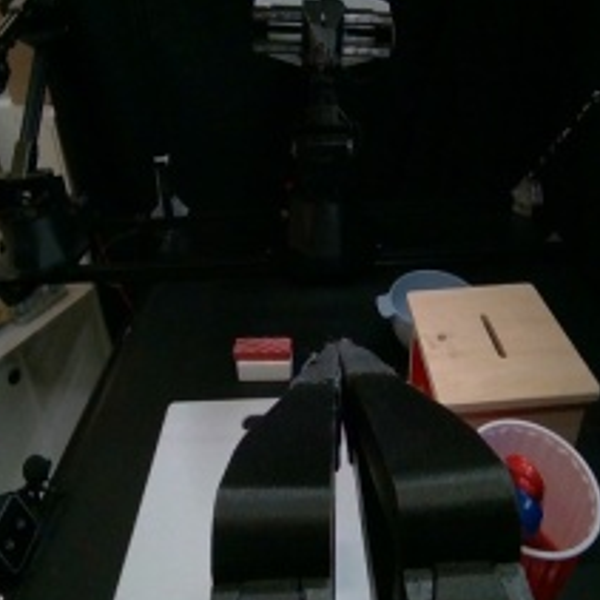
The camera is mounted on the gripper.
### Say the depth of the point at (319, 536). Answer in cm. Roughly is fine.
7 cm

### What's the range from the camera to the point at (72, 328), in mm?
1137 mm

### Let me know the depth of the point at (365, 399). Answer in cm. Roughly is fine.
10 cm

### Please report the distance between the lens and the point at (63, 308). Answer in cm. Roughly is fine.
106 cm

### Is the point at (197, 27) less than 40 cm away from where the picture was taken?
Nope

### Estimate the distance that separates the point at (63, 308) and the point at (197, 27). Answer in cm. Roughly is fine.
57 cm

